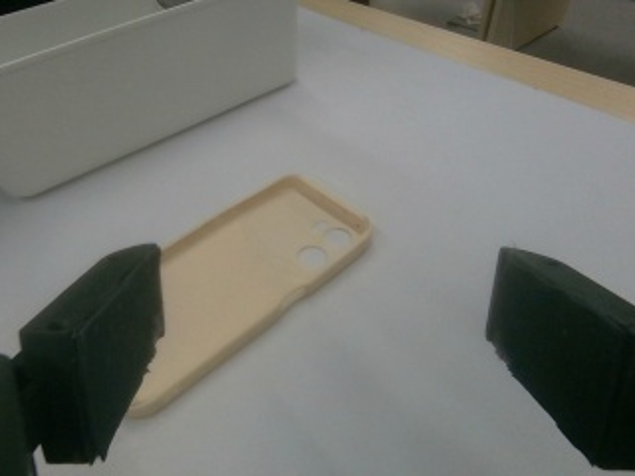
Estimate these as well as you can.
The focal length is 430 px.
the beige phone case at pixel (x=253, y=268) z-depth	24.8 centimetres.
the bin at pixel (x=112, y=80) camera depth	28.3 centimetres.
distance camera to the surface at (x=346, y=449)	18.3 centimetres.
the surface at (x=443, y=340) distance from viewpoint	21.5 centimetres.
the surface at (x=352, y=100) observed depth	36.9 centimetres.
the bin at pixel (x=112, y=80) ↔ the beige phone case at pixel (x=253, y=268) distance	16.6 centimetres.
sensor-to-surface at (x=179, y=381) distance	19.9 centimetres.
the surface at (x=401, y=328) camera distance	22.0 centimetres.
